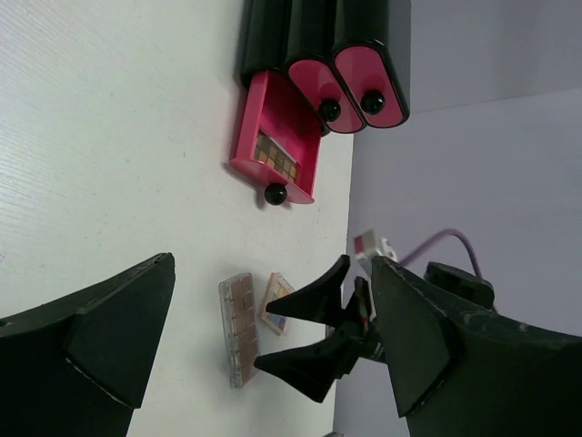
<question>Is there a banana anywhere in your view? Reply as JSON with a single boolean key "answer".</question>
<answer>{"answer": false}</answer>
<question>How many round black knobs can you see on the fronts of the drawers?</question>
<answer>There are three round black knobs.</answer>
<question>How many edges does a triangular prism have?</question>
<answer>Nine edges</answer>
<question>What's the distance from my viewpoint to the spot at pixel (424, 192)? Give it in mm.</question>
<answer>813</answer>
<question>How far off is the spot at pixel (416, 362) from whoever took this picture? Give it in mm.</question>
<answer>98</answer>
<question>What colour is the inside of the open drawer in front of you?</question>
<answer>The inside of the open drawer is pinkish red.</answer>
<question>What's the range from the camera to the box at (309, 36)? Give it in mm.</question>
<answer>399</answer>
